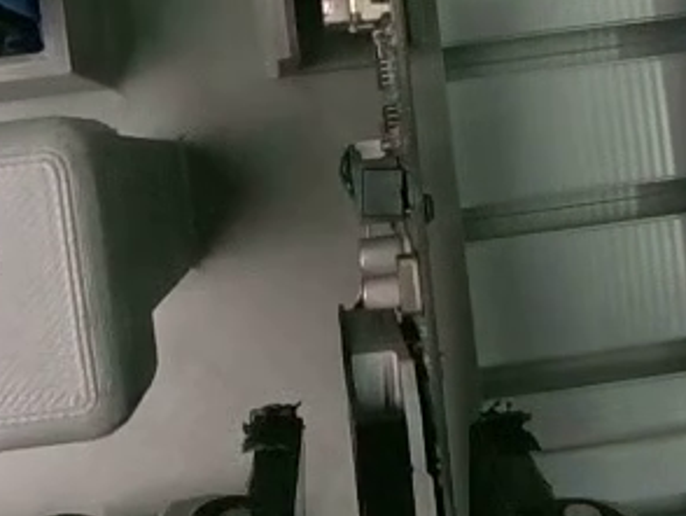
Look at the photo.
**Question:** Less than 0.1 meters between the lens and the spot at 444,152? (Y/N)
**Answer:** N

**Question:** What's the z-distance of the spot at 236,204 from the camera? No need to be exact. Answer in a sentence.
**Answer:** The depth of the spot at 236,204 is 0.22 meters.

**Question:** If I'm looking through this camera, how far away is the spot at 367,229? No need to be exact. Answer in a sentence.
**Answer:** The spot at 367,229 sits 0.15 meters from the camera.

**Question:** Estimate how far from the lens the spot at 374,486 is. No need to be exact. Answer in a sentence.
**Answer:** The spot at 374,486 has a depth from the camera of 0.15 meters.

**Question:** Find the distance between the spot at 514,260 and the camera. No need to be exact. Answer in a sentence.
**Answer:** Seen from the camera, the spot at 514,260 lies at a depth of 0.23 meters.

**Question:** How far off is the spot at 304,143 from whoever took this picture? No need to be exact. Answer in a sentence.
**Answer:** The distance between the lens and the spot at 304,143 is 0.22 meters.

**Question:** How far away from the viewer does the spot at 372,337 sit? No need to be exact. Answer in a sentence.
**Answer:** In camera coordinates, the spot at 372,337 has a depth of 0.15 meters.

**Question:** What's the spatial distance between the spot at 236,204 and the spot at 367,229? No need to be exact. Answer in a sentence.
**Answer:** A string stretched from the spot at 236,204 to the spot at 367,229 would measure 0.07 meters.

